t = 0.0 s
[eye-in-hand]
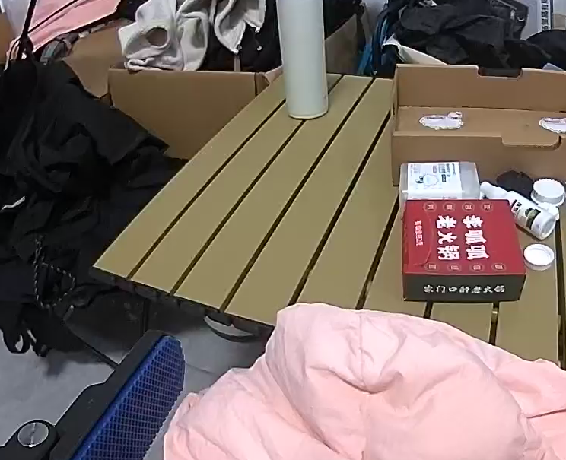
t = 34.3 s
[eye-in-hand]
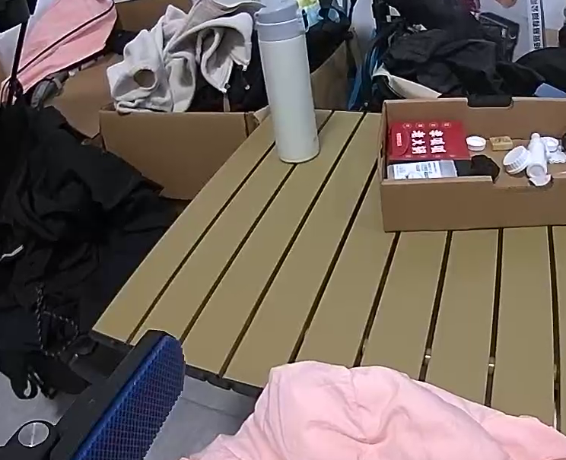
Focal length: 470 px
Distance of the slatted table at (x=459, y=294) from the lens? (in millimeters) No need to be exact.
roughly 434 millimeters
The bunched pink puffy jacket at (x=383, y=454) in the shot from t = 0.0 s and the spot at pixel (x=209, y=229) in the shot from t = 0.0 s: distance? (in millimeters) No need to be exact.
roughly 333 millimeters
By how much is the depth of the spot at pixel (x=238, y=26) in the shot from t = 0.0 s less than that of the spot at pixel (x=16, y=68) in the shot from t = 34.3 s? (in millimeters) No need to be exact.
143 millimeters
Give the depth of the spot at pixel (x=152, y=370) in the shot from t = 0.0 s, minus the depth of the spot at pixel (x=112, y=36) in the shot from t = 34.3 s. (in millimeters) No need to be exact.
-1214 millimeters
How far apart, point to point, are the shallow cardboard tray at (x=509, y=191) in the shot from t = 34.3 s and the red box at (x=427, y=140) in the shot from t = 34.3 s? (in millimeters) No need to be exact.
roughly 169 millimeters
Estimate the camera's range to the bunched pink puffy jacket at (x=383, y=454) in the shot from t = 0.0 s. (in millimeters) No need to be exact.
roughly 229 millimeters
